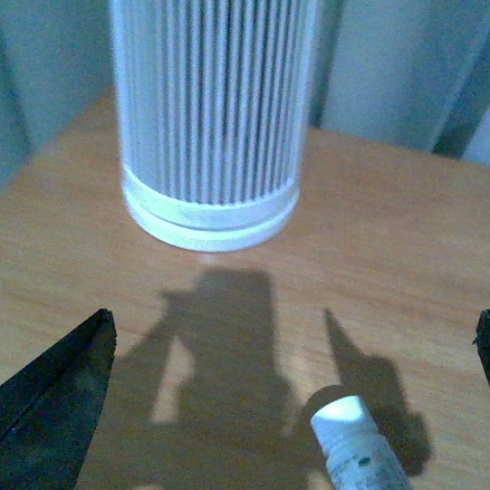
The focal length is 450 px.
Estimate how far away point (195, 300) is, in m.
0.24
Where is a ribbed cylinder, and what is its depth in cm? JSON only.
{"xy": [212, 99], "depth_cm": 21.6}
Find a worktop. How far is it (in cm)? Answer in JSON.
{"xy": [458, 233], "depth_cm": 31.0}
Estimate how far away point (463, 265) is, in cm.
28.6
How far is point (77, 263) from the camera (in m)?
0.25
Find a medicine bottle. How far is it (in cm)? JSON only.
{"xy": [351, 445], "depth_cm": 17.4}
